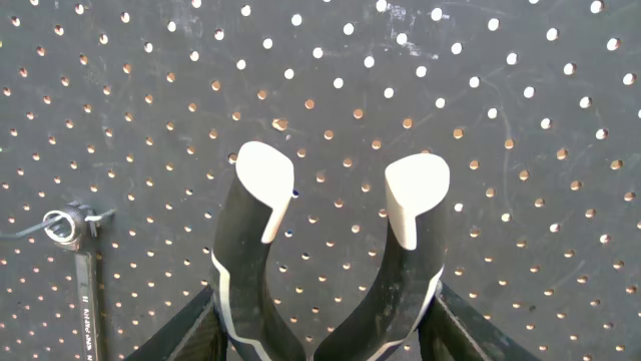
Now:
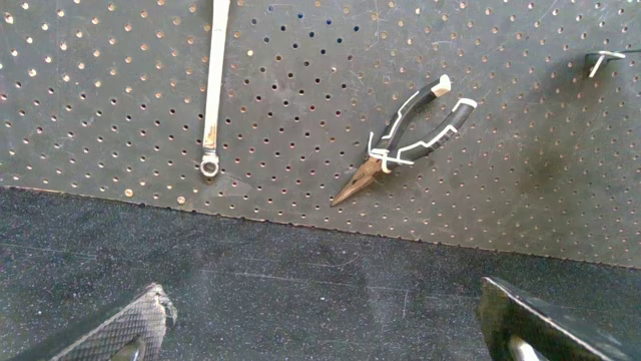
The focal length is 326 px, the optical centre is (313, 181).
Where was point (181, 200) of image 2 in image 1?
out of view
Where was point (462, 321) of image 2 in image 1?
out of view
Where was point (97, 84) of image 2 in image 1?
out of view
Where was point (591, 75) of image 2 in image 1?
out of view
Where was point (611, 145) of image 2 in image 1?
out of view
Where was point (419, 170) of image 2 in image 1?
out of view
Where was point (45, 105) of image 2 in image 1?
out of view
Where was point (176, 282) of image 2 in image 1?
out of view
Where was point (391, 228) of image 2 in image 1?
out of view
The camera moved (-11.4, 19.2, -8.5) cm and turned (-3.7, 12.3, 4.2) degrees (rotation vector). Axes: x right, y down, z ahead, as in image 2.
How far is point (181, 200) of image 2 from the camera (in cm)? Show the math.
Match in image 1: out of view, so can't triangulate
Depth by eye: about 33.5 cm
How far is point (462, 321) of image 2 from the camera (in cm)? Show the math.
Match in image 1: out of view, so can't triangulate
Depth by eye: about 29.3 cm
